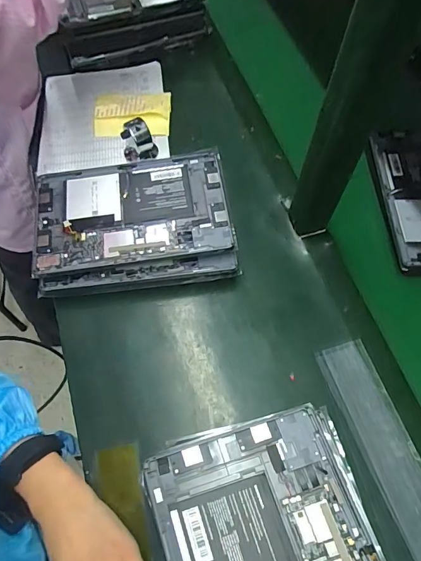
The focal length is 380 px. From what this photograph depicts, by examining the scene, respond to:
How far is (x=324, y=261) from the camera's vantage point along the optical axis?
541mm

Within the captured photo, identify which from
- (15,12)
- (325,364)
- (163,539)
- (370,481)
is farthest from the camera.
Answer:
(15,12)

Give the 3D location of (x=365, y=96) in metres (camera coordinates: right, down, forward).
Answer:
(0.149, -0.170, 0.409)

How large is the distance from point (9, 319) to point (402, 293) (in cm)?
127.5

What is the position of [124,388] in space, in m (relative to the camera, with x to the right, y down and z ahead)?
(-0.105, 0.135, 0.447)

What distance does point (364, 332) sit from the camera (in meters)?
0.49

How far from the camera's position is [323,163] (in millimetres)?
475

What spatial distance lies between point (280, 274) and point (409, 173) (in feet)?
0.87

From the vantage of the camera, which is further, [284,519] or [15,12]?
[15,12]

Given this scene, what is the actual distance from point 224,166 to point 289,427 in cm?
40.2

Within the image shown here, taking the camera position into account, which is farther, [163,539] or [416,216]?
[416,216]

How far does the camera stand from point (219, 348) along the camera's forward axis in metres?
0.47

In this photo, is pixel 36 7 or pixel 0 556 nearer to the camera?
pixel 0 556

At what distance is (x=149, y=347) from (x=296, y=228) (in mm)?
269

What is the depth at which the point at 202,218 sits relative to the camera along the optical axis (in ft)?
1.73

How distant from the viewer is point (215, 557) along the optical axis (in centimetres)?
28.5

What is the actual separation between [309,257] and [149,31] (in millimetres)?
549

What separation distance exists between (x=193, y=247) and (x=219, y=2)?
810mm

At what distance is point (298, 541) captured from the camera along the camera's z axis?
29.3 centimetres

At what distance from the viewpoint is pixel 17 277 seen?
0.95 meters

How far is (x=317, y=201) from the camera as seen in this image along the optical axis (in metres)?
0.52

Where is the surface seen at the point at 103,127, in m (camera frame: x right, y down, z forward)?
(-0.182, -0.250, 0.702)

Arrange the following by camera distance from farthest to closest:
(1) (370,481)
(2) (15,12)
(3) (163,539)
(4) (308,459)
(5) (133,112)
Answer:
1. (5) (133,112)
2. (2) (15,12)
3. (1) (370,481)
4. (4) (308,459)
5. (3) (163,539)
